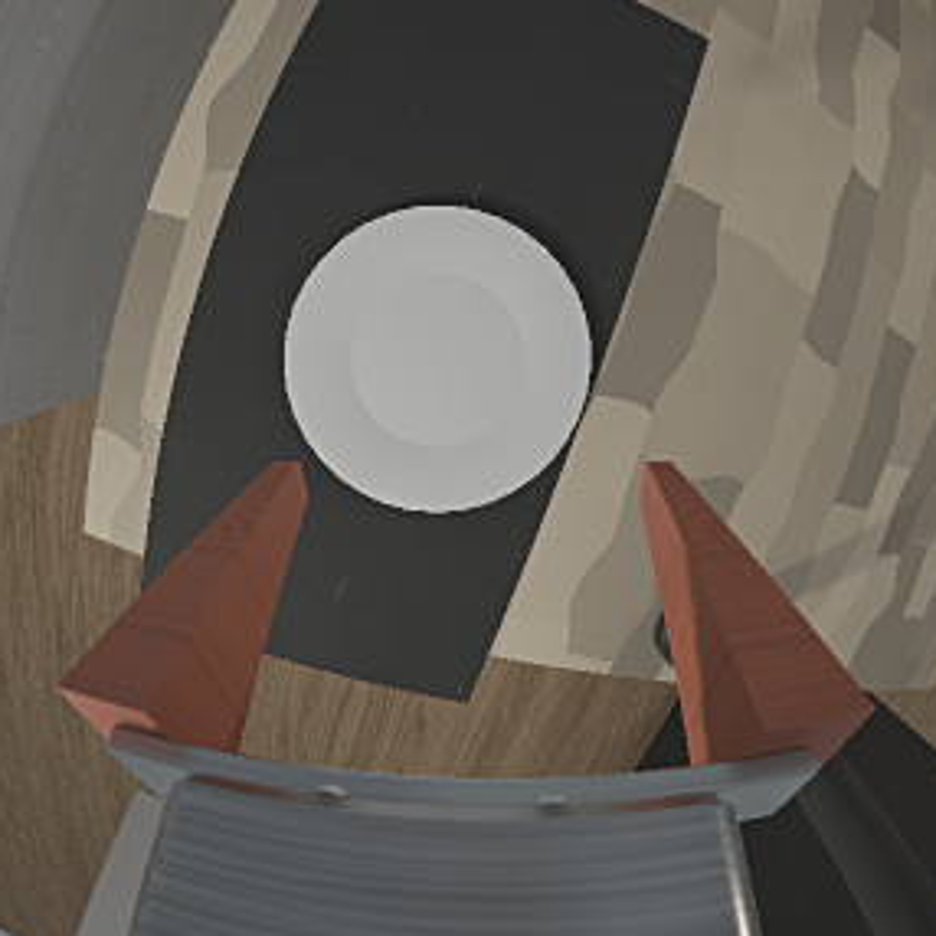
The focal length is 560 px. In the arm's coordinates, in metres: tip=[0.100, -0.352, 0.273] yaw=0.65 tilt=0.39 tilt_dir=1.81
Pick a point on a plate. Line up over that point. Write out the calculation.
Plate: pixel (436, 358)
Spot straight below the gripper: (433, 376)
Gap right in the image ≈ 0.003 m
Gap up in the image ≈ 0.014 m
Image right, in the arm's axes = (cos(yaw), sin(yaw)) = (cos(0.65), sin(0.65)) = (0.796, 0.605)
Image up, in the arm's axes = (-sin(yaw), cos(yaw)) = (-0.605, 0.796)
Move = gap right × image right + gap up × image up = 0.003 × (0.796, 0.605) + 0.014 × (-0.605, 0.796) = (-0.006, 0.013) m
New position = tip + move = (0.100, -0.352) + (-0.006, 0.013) = (0.094, -0.339) m
Length of the move = √((-0.006)² + 0.013²) = 0.014 m
Lined up before moving (within 0.02 m)? 0.014 < 0.02, so yes
